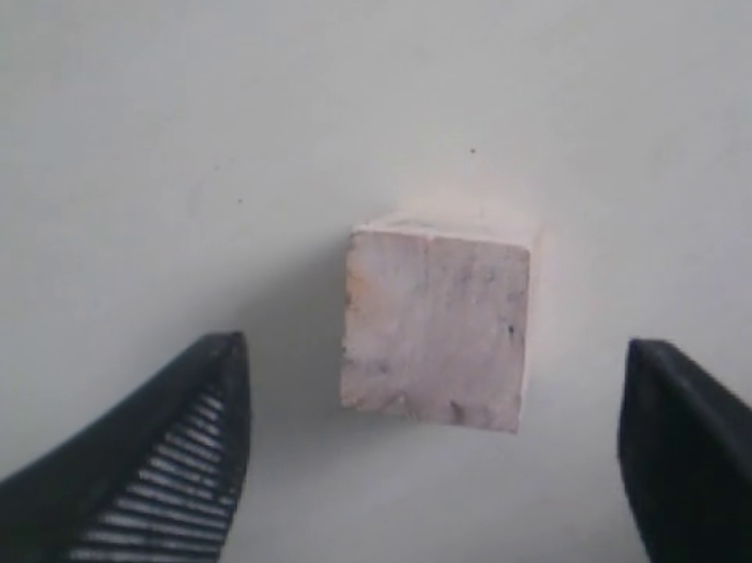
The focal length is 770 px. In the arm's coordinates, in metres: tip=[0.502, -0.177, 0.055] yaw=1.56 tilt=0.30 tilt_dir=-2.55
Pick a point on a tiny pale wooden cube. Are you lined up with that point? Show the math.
Tiny pale wooden cube: pixel (438, 325)
Where the gripper would land: (473, 328)
Error right in the image ≈ -0.007 m
Error up in the image ≈ 0.001 m
Image right, in the arm's axes = (cos(yaw), sin(yaw)) = (cos(1.56), sin(1.56)) = (0.011, 1.000)
Image up, in the arm's axes = (-sin(yaw), cos(yaw)) = (-1.000, 0.011)
Move = error right × image right + error up × image up = -0.007 × (0.011, 1.000) + 0.001 × (-1.000, 0.011) = (-0.001, -0.007) m
New position = tip + move = (0.502, -0.177) + (-0.001, -0.007) = (0.501, -0.184) m
Distance to move = √((-0.001)² + (-0.007)²) = 0.007 m
Lined up (within 0.02 m)? 0.007 < 0.02, so yes
